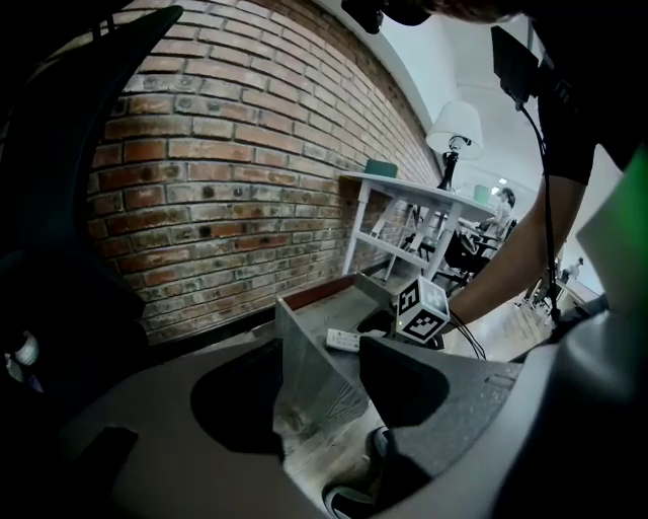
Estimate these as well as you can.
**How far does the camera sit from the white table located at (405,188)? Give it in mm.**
About 498 mm.

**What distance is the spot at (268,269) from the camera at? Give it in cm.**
About 62.1 cm.

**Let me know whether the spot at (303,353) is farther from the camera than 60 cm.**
No.

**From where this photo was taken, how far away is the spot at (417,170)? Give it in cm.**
About 125.8 cm.

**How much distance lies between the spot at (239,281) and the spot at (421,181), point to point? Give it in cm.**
About 197.0 cm.

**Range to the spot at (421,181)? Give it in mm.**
About 1458 mm.

